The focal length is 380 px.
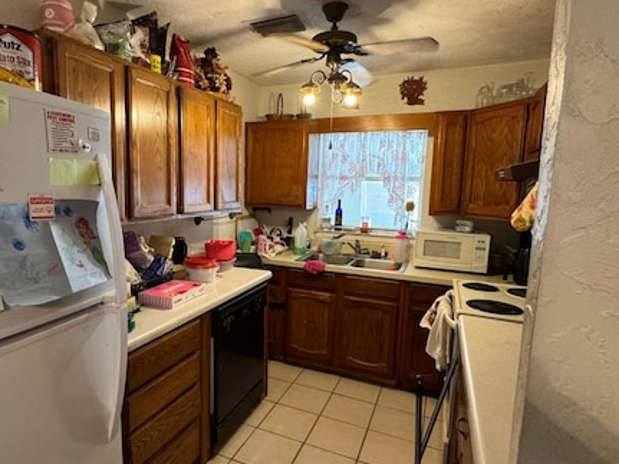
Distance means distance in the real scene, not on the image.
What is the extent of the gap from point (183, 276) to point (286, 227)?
1.56 metres

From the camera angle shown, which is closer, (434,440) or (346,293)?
(434,440)

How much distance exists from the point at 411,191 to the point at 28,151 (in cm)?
304

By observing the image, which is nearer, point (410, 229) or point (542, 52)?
point (542, 52)

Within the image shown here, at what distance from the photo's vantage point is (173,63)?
2059mm

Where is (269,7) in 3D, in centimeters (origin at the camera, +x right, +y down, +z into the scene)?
(-23, -119, 205)

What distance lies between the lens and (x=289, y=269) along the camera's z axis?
3.08 meters

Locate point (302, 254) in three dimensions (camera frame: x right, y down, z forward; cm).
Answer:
(-9, 20, 335)

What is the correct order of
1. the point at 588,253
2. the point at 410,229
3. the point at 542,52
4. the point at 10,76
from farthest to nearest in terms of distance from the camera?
the point at 410,229, the point at 542,52, the point at 10,76, the point at 588,253

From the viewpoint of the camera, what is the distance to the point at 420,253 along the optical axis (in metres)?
3.09

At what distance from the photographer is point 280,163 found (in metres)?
3.39

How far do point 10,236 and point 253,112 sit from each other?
3.02m

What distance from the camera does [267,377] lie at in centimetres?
282

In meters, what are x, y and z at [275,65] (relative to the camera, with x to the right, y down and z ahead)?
(-0.30, -1.32, 3.05)

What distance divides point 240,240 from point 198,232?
0.53 metres

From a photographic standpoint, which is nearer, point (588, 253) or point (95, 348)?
point (588, 253)

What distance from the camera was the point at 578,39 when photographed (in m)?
0.60

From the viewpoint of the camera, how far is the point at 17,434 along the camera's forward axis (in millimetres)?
831

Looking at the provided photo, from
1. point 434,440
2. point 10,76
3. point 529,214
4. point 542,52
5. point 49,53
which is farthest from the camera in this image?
point 542,52

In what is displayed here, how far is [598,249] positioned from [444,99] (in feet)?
9.44

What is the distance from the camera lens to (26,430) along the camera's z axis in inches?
33.5

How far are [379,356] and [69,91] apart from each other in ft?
8.47

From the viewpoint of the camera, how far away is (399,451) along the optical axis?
225 centimetres
